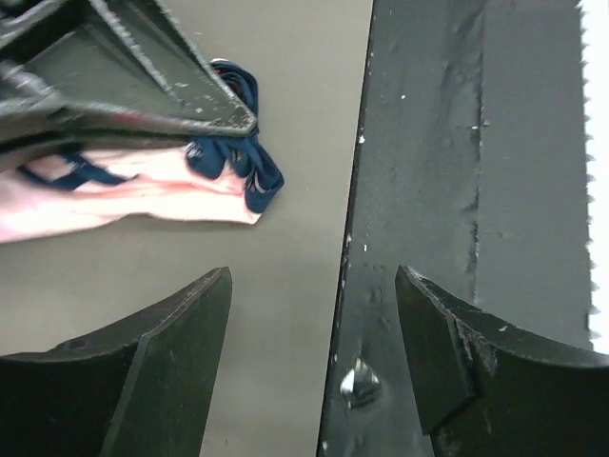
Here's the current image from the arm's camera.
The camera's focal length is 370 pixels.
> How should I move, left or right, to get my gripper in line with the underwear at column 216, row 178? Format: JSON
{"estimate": "left"}
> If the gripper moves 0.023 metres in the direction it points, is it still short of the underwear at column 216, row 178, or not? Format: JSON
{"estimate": true}
